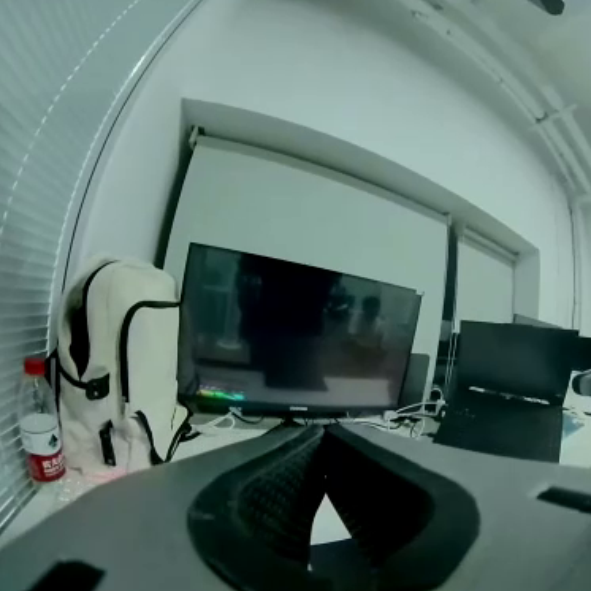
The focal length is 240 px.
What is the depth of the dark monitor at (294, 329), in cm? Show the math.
Actual span ≈ 37.2 cm
Endpoints: (279, 413), (306, 266)
Span in the image = √((306 − 279)² + (413 − 266)²) = 149 px
Distance = focal length × actual span ÷ span in the image = 240 × 37.2 ÷ 149 = 59.9 cm
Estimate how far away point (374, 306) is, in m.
0.626
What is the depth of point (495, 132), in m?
1.242
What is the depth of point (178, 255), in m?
0.781
